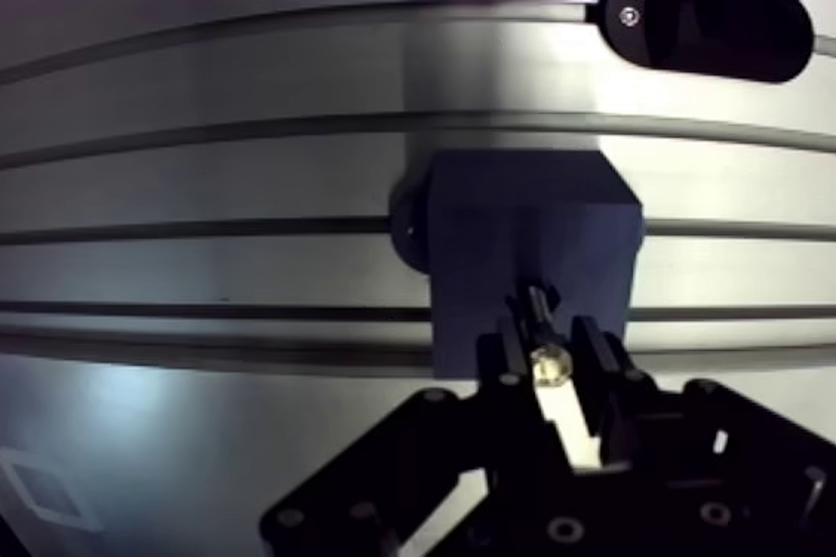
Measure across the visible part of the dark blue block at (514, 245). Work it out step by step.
Actual size: about 7.9 cm
Edges: (423, 273), (640, 209)
Size in pixels = sqrt((640 - 423)^2 + (273 - 209)^2) = 226 px
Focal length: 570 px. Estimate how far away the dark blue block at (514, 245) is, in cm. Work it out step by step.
Distance from the camera = focal length * actual size / size in pixels = 570 * 7.9 / 226 = 19.9 cm
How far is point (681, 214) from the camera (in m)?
0.259
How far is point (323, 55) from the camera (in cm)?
23.2
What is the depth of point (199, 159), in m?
0.256
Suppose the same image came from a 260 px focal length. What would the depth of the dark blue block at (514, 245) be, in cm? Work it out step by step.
Distance from the camera = focal length * actual size / size in pixels = 260 * 7.9 / 226 = 9.1 cm
